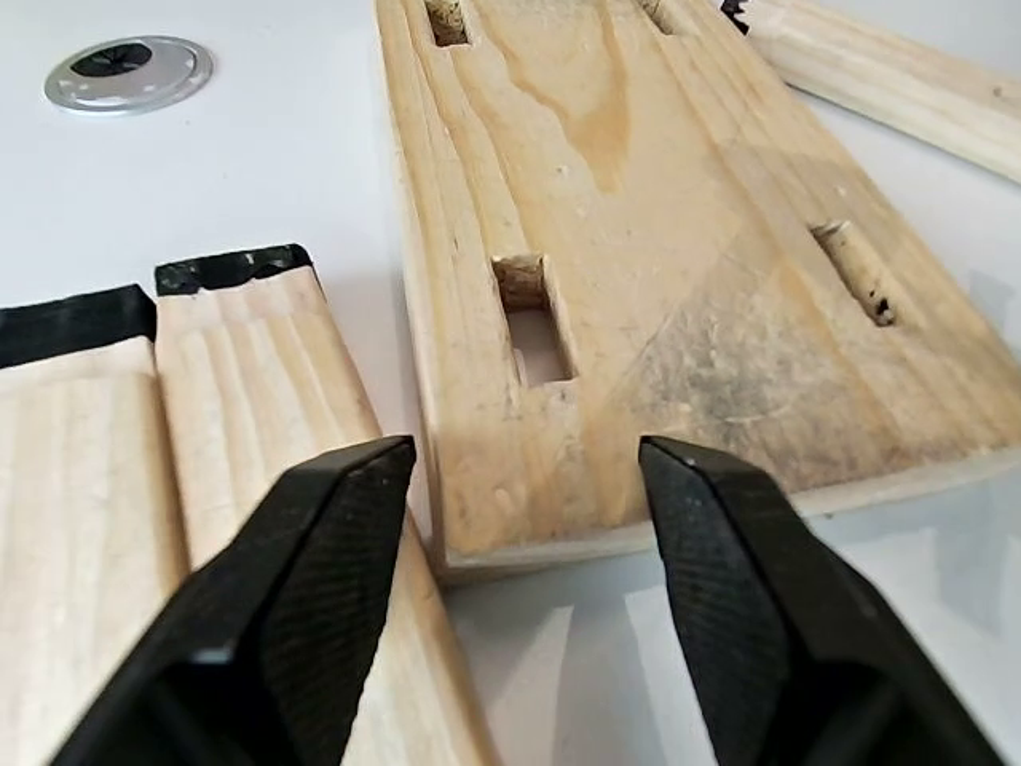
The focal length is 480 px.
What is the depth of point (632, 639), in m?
0.10
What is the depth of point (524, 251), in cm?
12.8
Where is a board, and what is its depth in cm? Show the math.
Location: (614, 174)
Edges: (405, 291), (911, 230)
Apparent size = √((911 − 405)² + (291 − 230)²) = 510 px
True size ≈ 14.6 cm
Depth = focal length × true size ÷ apparent size = 480 × 14.6 ÷ 510 = 13.7 cm
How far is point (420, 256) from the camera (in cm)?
12.4
